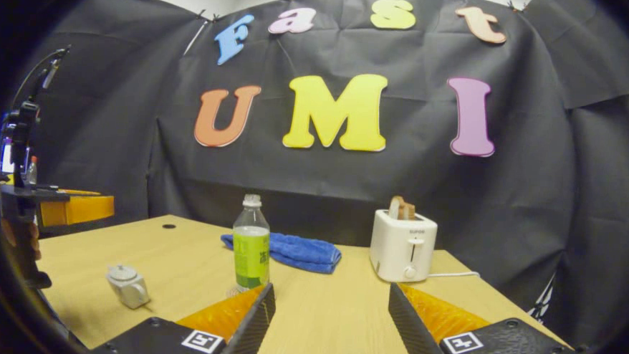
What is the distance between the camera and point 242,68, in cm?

95.7 cm

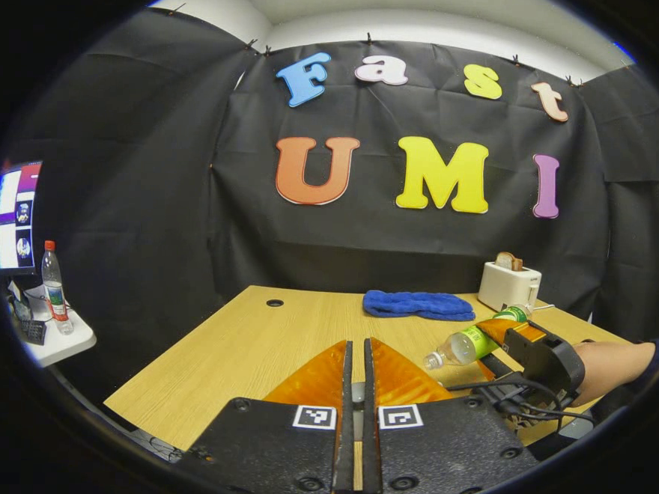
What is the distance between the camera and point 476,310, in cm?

59.5 cm

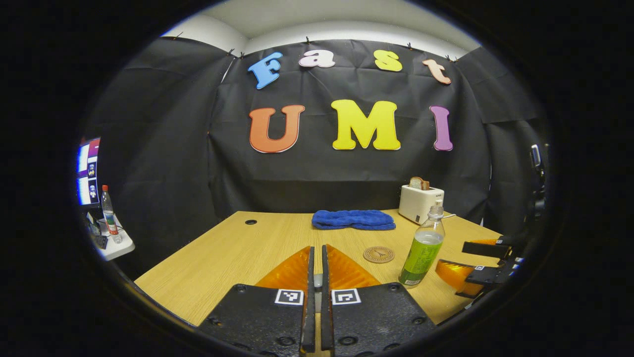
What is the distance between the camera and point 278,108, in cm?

74.9 cm

